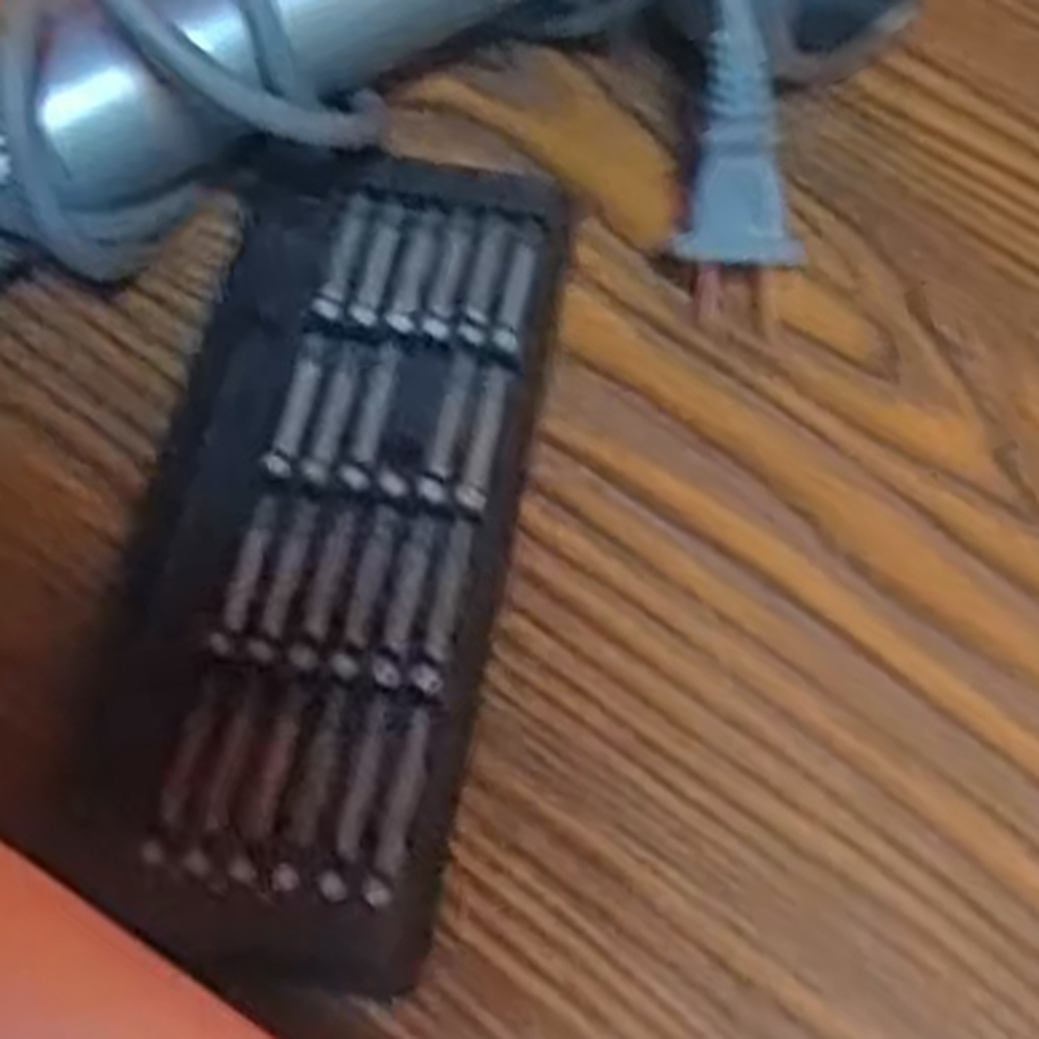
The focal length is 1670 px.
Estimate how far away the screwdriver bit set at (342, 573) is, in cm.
29.8
